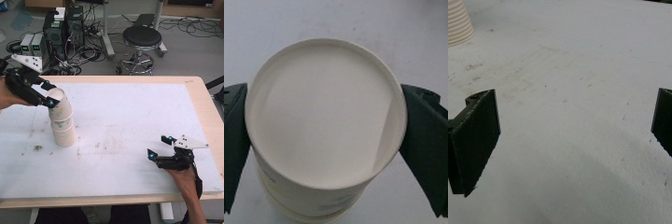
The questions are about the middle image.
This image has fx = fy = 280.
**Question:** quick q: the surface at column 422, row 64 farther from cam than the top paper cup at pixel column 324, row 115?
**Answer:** Yes

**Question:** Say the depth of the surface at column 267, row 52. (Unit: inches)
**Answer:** Around 14.0 inches

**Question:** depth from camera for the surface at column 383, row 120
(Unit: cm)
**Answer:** Around 8.7 centimeters

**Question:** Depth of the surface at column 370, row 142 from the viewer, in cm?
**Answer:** Around 8.5 centimeters

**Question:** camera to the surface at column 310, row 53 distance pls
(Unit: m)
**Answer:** Around 0.090 meters

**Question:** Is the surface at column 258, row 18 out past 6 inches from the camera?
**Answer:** Yes

